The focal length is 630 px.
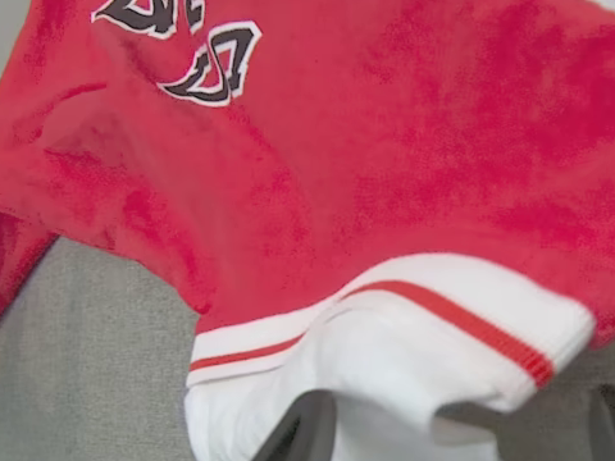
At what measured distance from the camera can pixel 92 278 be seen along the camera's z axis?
27.2cm

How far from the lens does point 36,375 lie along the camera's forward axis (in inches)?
11.42

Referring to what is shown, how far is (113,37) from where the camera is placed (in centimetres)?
26.8

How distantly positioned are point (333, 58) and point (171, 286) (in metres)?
0.10

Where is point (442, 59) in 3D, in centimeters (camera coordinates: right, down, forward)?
(2.7, -3.4, 12.8)

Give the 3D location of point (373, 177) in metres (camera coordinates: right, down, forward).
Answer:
(0.015, -0.012, 0.143)

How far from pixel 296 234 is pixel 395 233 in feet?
0.12

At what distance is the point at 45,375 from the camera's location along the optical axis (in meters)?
0.28

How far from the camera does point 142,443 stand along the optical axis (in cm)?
22.1

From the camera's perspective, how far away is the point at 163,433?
0.21 meters

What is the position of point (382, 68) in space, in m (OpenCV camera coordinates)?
(0.016, -0.035, 0.142)

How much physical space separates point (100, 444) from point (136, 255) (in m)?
0.07

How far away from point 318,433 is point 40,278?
9.94 inches

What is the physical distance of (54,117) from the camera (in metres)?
0.28

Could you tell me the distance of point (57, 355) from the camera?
11.00 inches

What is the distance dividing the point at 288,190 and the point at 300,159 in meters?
0.01

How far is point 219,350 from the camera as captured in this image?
0.18 metres
